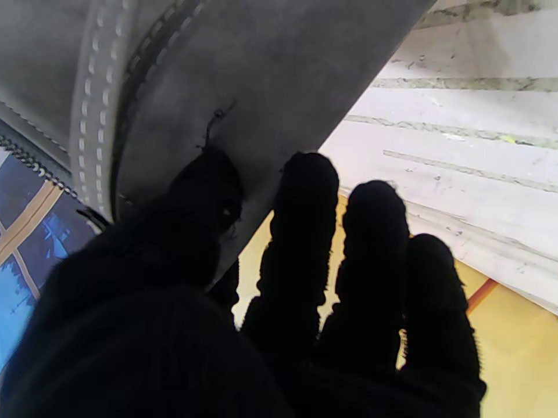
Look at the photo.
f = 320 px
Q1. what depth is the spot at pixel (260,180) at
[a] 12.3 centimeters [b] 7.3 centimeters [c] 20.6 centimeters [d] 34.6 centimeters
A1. [a] 12.3 centimeters

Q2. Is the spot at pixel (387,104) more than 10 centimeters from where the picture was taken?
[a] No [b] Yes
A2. [b] Yes

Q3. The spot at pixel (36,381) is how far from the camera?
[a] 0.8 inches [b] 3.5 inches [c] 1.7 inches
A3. [c] 1.7 inches

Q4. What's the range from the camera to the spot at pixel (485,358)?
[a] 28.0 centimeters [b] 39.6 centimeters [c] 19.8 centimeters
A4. [b] 39.6 centimeters

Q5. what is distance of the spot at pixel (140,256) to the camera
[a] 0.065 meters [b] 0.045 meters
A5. [a] 0.065 meters

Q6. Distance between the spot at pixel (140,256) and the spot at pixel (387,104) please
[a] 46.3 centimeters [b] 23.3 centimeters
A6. [b] 23.3 centimeters

